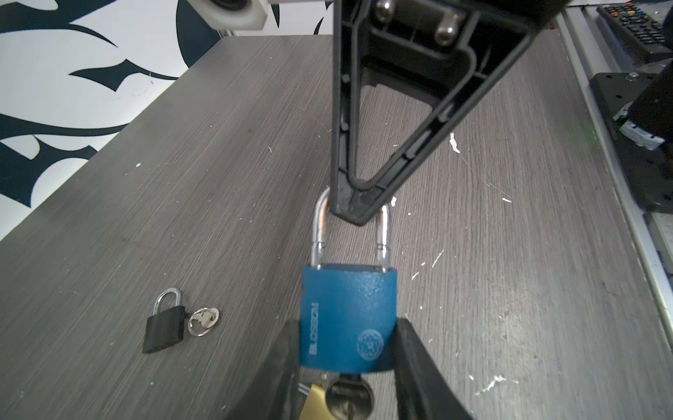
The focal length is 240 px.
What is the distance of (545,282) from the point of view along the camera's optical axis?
200 millimetres

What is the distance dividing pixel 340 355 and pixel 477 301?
16.4cm

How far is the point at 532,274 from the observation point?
0.205 meters

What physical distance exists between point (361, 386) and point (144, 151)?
0.469m

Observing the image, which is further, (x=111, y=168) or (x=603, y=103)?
(x=111, y=168)

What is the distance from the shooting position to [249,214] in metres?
0.282

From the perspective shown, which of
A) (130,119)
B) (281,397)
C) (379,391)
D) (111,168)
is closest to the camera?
(281,397)

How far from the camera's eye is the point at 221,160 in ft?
1.127

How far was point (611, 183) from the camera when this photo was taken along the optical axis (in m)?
0.240

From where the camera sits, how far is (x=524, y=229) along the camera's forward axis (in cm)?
22.7

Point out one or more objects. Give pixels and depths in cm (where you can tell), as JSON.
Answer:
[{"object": "blue padlock", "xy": [348, 319], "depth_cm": 8.7}, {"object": "silver shackle", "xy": [383, 233]}, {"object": "key", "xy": [349, 398], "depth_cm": 8.6}]

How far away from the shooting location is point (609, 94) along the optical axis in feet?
0.956

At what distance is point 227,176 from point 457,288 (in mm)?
304

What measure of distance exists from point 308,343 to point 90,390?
0.259 m

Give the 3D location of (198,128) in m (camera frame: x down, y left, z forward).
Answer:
(-0.114, 0.247, 0.396)

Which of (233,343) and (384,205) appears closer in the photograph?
(384,205)

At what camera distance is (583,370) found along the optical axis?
0.167 meters

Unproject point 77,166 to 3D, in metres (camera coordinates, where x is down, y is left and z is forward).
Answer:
(-0.056, 0.469, 0.411)
